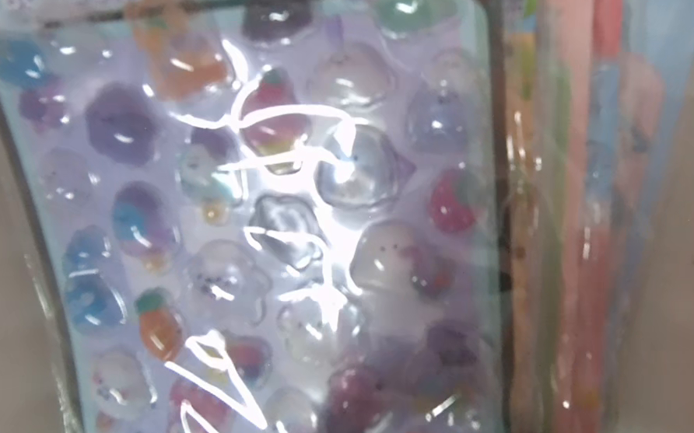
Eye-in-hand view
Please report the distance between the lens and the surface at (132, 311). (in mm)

107 mm

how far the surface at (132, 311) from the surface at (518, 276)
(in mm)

72 mm

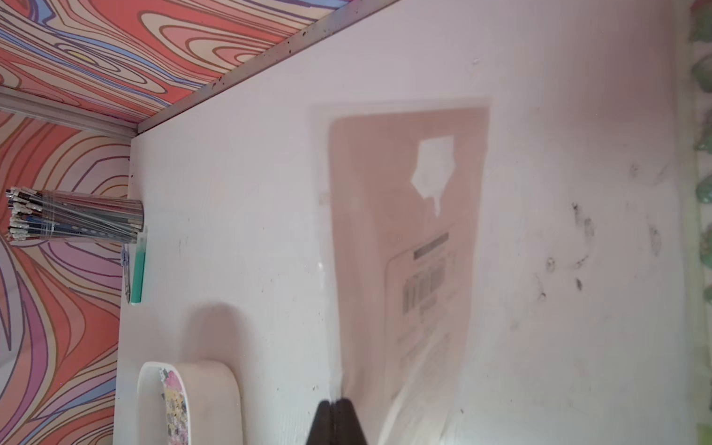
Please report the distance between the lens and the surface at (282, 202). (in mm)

329 mm

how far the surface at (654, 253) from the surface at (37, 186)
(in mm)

901 mm

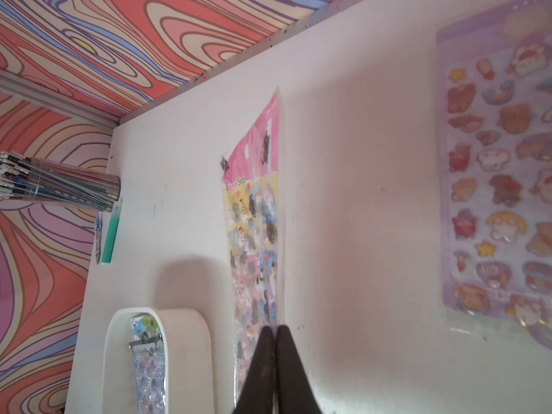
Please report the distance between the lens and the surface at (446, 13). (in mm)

187 mm

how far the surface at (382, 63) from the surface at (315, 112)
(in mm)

72 mm

